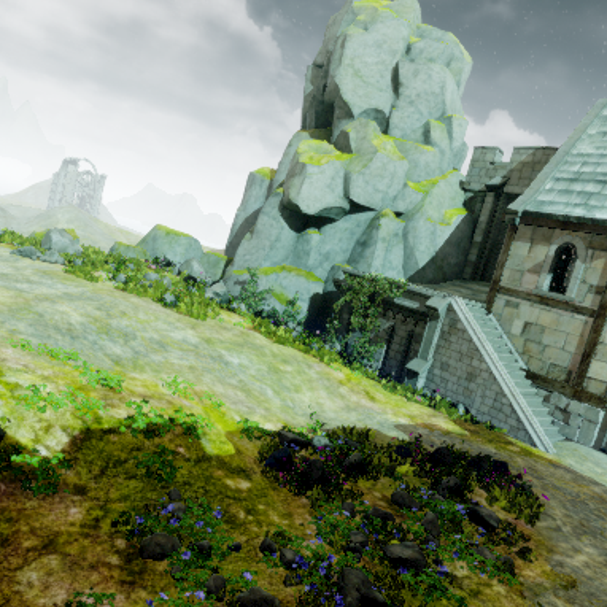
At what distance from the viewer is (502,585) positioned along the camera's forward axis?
779cm

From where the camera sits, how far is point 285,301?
24.7m

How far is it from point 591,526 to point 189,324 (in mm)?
11471

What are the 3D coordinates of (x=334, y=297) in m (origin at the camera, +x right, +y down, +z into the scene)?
(1.48, -0.27, 25.18)

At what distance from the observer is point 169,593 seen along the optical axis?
18.4ft

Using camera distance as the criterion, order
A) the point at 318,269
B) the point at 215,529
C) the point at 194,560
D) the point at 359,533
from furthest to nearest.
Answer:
the point at 318,269 → the point at 359,533 → the point at 215,529 → the point at 194,560

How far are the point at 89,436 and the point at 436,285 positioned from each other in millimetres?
19582

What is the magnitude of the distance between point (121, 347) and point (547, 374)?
48.7ft

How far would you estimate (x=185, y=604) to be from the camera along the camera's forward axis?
18.0 ft

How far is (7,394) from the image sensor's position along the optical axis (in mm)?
7411

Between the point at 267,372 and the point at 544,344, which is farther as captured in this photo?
the point at 544,344

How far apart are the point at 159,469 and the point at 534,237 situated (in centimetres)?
1701

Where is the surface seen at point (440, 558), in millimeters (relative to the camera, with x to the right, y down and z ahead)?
(2145, 4010, 8065)

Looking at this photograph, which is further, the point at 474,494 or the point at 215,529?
the point at 474,494

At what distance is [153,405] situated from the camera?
9.35 m

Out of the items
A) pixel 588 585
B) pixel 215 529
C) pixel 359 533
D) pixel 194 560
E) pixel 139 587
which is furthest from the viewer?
pixel 588 585

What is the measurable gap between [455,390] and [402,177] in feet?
38.6

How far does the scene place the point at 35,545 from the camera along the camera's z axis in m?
5.76

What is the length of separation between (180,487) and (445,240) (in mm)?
20324

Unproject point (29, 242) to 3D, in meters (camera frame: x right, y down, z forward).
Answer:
(-11.63, -2.59, 21.07)

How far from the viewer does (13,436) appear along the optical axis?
6855 mm

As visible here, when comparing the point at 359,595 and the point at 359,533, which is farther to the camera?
the point at 359,533

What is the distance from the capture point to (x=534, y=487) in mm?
12547
